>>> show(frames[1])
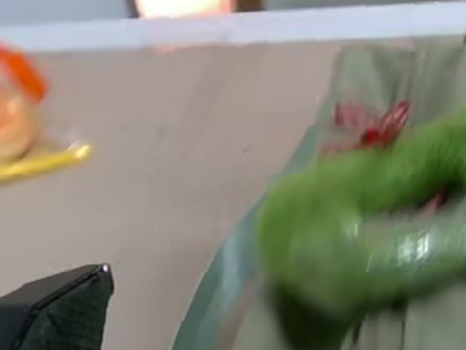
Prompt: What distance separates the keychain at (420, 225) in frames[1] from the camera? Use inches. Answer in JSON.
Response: {"estimate_in": 5.4}

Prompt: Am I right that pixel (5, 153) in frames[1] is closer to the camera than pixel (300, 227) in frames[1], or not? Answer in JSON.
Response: {"estimate": false}

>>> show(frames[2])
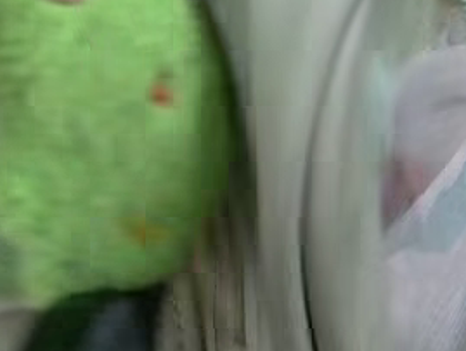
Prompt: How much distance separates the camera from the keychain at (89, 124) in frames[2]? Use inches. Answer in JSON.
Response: {"estimate_in": 3.0}

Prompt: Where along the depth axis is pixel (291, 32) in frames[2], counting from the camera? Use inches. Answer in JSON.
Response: {"estimate_in": 3.1}

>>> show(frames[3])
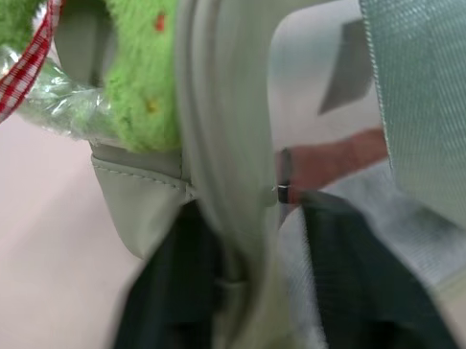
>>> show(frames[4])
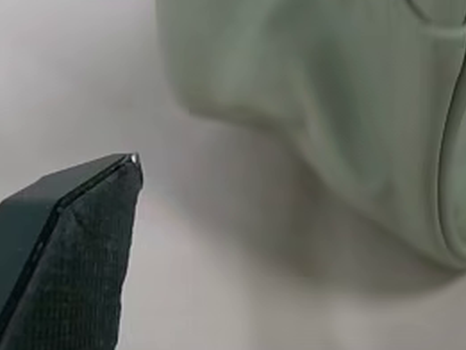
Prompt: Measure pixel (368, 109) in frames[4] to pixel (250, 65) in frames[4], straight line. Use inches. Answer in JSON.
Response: {"estimate_in": 1.1}

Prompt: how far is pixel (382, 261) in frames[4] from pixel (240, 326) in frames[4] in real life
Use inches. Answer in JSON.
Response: {"estimate_in": 1.5}

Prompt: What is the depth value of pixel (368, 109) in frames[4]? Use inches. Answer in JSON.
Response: {"estimate_in": 5.6}

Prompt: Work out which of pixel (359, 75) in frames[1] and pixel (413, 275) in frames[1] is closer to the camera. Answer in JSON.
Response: {"estimate": "pixel (413, 275) in frames[1]"}

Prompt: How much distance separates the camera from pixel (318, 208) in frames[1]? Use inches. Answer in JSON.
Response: {"estimate_in": 5.8}

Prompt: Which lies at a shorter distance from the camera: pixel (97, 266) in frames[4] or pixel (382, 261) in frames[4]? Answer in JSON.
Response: {"estimate": "pixel (97, 266) in frames[4]"}

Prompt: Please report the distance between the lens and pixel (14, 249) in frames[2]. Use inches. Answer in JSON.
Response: {"estimate_in": 3.2}

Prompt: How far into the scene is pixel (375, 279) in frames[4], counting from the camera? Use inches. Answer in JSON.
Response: {"estimate_in": 6.9}

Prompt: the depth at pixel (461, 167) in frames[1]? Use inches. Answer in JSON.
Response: {"estimate_in": 5.9}

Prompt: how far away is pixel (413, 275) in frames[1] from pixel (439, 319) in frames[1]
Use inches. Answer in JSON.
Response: {"estimate_in": 0.4}

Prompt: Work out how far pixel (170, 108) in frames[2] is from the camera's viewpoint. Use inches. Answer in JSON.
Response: {"estimate_in": 3.0}

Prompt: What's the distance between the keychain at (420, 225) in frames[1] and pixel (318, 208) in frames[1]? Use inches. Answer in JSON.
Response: {"estimate_in": 1.0}

